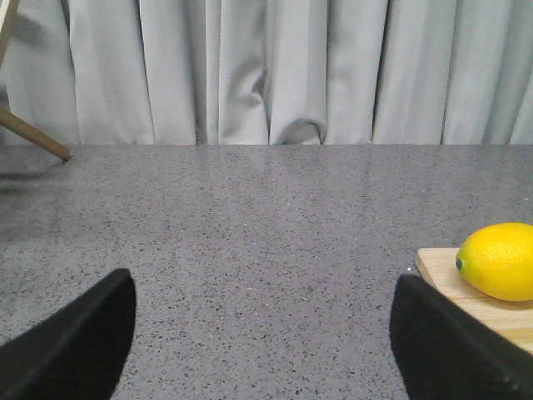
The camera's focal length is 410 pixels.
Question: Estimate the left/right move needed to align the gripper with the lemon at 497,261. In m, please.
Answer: right by 0.190

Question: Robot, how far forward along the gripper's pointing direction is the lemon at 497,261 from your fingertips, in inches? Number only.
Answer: 7.6

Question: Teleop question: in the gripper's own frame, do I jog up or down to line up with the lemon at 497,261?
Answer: down

